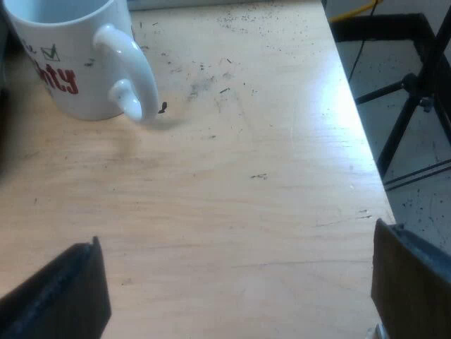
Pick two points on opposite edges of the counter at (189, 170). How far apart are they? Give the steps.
Physical size ~ 28.1 cm
Edges: (4, 170), (375, 170)
Size in pixels = 375 - 4 = 371 px
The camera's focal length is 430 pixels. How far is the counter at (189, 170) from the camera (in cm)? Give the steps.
Depth = focal length * physical size / size in pixels = 430 * 28.1 / 371 = 32.6 cm
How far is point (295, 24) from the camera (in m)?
0.42
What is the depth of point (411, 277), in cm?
8.7
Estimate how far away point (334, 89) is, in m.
0.37
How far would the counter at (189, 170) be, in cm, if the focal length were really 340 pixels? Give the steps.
Depth = focal length * physical size / size in pixels = 340 * 28.1 / 371 = 25.8 cm
